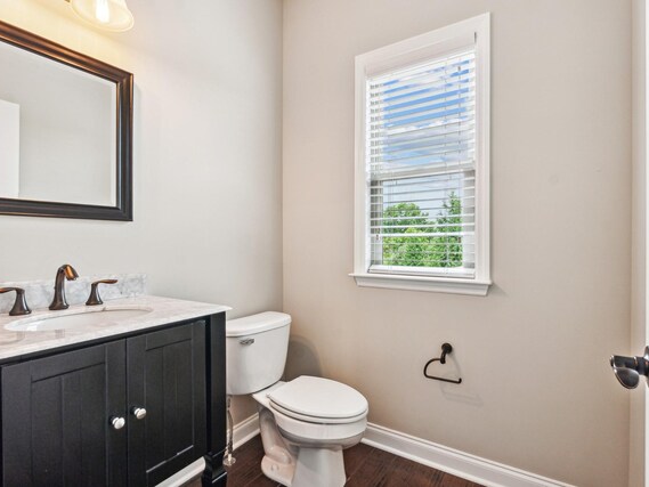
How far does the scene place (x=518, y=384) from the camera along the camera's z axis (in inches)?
65.0

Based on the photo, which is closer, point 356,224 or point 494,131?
point 494,131

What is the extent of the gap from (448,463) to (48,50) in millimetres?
2452

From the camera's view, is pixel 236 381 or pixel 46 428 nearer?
pixel 46 428

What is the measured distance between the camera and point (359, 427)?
1.55 meters

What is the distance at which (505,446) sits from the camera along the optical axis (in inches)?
65.9

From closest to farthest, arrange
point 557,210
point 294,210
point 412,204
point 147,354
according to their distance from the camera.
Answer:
1. point 147,354
2. point 557,210
3. point 412,204
4. point 294,210

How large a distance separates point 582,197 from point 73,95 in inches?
81.0

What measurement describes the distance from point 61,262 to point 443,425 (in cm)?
185

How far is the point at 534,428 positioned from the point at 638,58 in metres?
1.51

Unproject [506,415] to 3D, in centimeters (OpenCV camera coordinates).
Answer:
(83, 79, 168)

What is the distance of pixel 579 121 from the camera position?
151cm

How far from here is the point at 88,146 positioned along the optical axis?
1.42 meters

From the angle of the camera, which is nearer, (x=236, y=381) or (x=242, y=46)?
(x=236, y=381)

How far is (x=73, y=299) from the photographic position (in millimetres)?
1331

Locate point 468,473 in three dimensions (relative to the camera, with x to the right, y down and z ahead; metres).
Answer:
(0.69, 1.10, 1.76)

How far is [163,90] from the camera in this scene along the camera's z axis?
65.4 inches

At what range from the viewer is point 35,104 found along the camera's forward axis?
129 cm

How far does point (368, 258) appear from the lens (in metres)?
2.06

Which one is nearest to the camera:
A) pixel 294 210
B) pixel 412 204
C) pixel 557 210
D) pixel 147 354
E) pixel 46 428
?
pixel 46 428

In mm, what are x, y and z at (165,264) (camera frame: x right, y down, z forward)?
(-731, 95, 1670)

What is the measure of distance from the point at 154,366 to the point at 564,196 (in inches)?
66.2

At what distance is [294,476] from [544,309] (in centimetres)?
132
